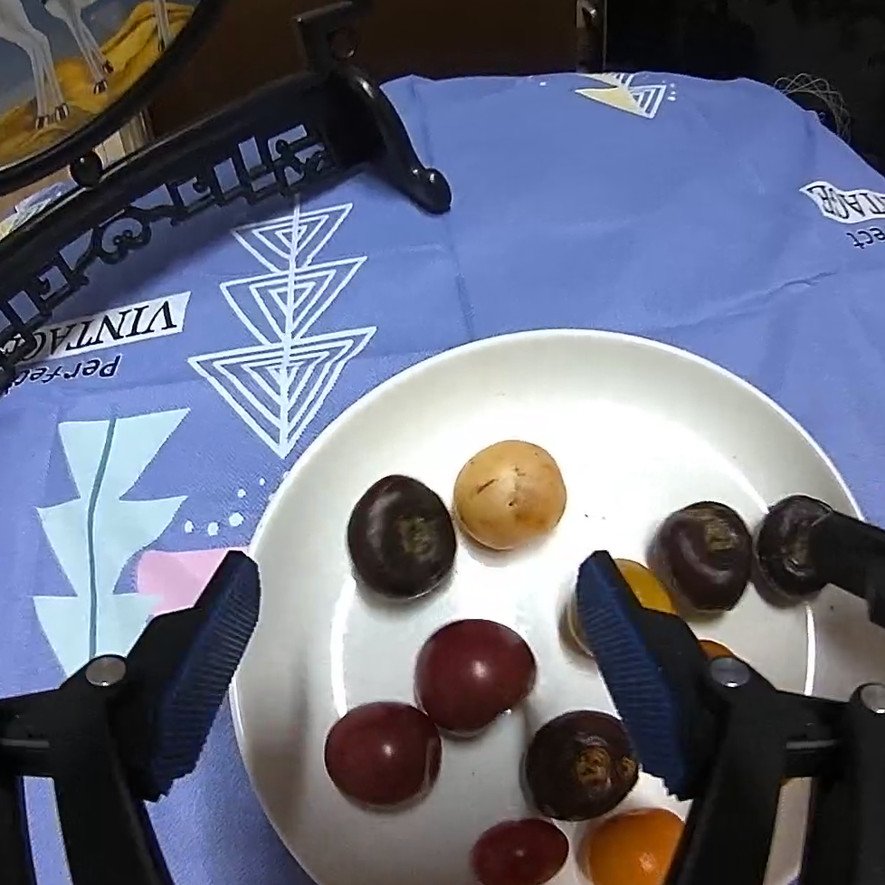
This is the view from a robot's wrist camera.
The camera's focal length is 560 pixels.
1. Do you know how wide the dark fruit at <399, 537> is?
A) 0.056 meters
B) 0.039 meters
B
2. Would you mind estimating how wide the tan fruit at <509, 493> is?
A) 0.042 meters
B) 0.068 meters
A
3. Work out which of the white plate at <651, 404> and the dark fruit at <399, 537> is closer to the camera.
A) the dark fruit
B) the white plate
A
